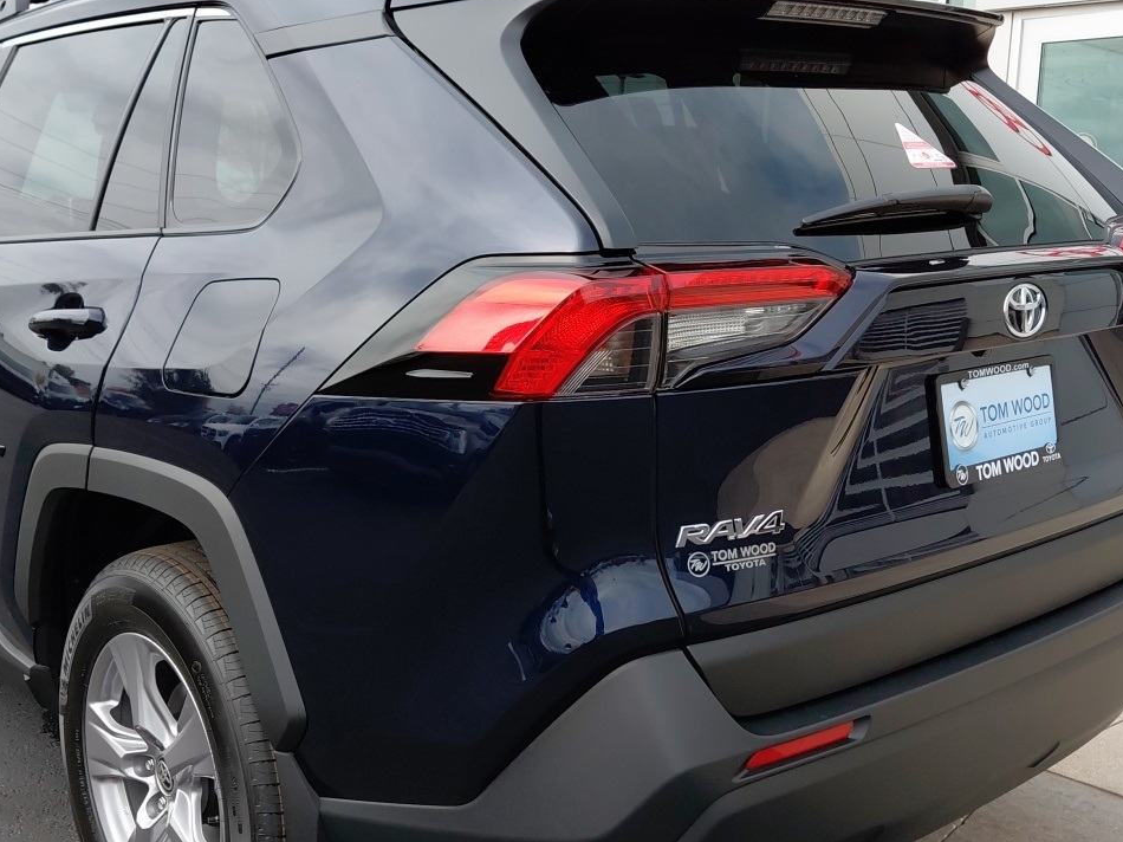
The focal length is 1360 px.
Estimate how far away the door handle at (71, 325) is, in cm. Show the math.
Endpoints: (27, 326), (106, 323)
True size ≈ 12.9 cm
Size in the image = sqrt((106 - 27)^2 + (326 - 323)^2) = 79 px
Distance from the camera = focal length * true size / size in the image = 1360 * 12.9 / 79 = 222.1 cm
